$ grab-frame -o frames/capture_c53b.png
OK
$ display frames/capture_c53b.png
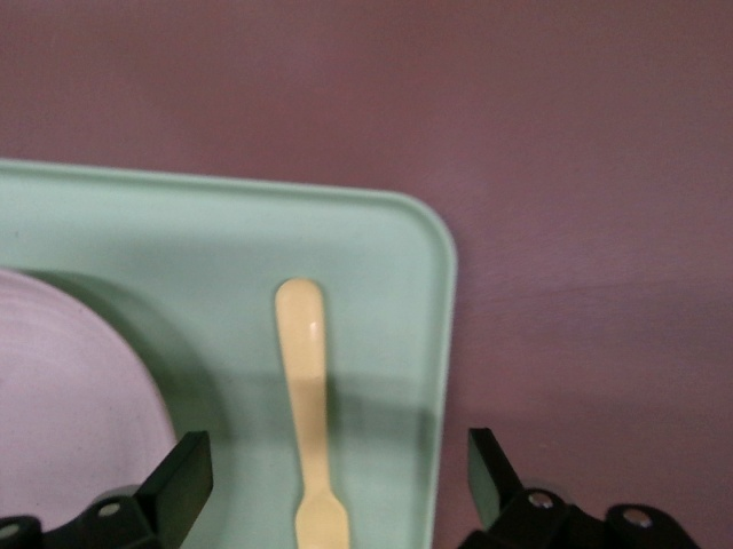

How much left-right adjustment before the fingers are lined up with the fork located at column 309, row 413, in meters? Left by 0.017 m
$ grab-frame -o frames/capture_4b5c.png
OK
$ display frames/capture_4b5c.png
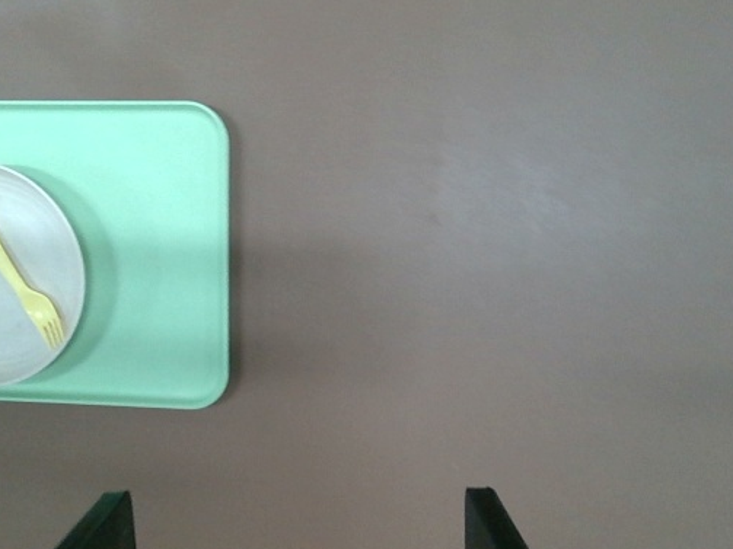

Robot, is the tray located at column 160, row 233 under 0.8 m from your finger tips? Yes
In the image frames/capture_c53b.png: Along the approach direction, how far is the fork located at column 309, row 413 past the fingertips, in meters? Roughly 0.047 m
